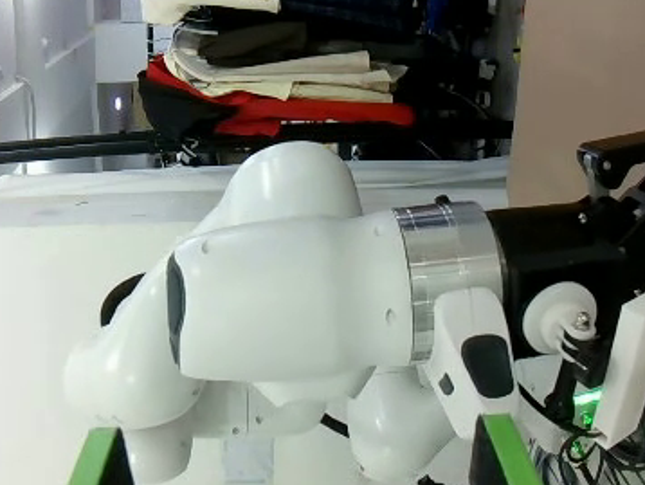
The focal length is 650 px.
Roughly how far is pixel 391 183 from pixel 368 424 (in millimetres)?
1442

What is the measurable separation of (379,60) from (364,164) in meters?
0.51

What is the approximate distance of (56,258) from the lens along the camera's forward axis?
180.2 centimetres

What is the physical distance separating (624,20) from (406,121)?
139.7 centimetres

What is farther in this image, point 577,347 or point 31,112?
point 31,112

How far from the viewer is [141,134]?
2.04m

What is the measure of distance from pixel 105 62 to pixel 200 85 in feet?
16.00

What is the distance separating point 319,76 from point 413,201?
476mm

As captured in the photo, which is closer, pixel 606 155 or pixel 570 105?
pixel 606 155

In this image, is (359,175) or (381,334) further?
(359,175)

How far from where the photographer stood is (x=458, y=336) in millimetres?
312

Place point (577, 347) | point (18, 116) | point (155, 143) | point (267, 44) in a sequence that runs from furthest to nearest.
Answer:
1. point (18, 116)
2. point (155, 143)
3. point (267, 44)
4. point (577, 347)

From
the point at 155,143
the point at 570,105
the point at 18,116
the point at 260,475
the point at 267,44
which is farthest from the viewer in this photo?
the point at 18,116

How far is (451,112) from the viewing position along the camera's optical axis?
8.048 ft

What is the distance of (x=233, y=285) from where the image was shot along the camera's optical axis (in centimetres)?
31.7

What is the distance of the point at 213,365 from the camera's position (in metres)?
0.33

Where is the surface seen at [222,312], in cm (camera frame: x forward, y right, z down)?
(31.7, -4.9, 3.4)

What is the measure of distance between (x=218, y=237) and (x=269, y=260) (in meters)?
0.03

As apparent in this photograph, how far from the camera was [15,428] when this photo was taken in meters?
2.00

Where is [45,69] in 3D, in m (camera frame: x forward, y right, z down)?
(4.405, -2.022, -1.279)

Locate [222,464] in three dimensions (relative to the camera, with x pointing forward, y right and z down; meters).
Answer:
(2.143, -0.339, 0.761)

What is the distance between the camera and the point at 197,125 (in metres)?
1.97

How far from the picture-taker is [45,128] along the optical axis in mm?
4385
